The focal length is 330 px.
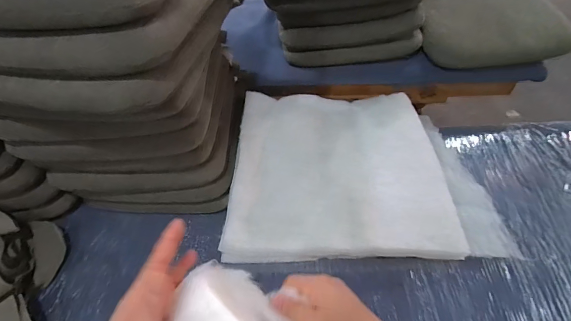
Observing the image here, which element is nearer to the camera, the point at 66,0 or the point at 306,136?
the point at 66,0

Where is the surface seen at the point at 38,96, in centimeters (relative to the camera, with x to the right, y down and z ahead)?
(-40.3, -10.5, 53.9)

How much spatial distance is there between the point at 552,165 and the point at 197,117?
0.989m

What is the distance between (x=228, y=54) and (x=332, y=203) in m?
0.524

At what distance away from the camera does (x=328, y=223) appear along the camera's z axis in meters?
0.785

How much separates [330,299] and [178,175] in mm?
514

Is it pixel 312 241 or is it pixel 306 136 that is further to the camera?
pixel 306 136

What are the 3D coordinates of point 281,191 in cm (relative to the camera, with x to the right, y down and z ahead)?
(-1.1, 7.8, 83.2)

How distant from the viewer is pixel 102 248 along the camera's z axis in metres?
0.860

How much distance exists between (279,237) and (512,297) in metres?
0.543

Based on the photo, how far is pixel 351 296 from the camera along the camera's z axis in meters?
0.391

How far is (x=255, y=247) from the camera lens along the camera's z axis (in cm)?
79.2

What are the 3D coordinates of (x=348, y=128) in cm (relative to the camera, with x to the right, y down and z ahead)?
(18.4, -9.3, 97.1)

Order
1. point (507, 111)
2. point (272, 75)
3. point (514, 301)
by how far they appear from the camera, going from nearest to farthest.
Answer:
point (514, 301) < point (272, 75) < point (507, 111)

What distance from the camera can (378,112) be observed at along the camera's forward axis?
1.008 m

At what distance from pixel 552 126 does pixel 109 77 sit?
121.8 centimetres

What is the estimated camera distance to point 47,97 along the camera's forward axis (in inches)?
21.10

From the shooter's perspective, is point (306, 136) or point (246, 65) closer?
point (306, 136)

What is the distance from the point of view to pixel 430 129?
101.5cm

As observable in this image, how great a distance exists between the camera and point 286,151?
2.921ft

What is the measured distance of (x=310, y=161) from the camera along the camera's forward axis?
2.896 feet

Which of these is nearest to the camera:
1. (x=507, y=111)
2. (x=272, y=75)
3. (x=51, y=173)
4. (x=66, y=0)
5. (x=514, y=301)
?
(x=66, y=0)

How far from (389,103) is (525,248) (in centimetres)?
52.0
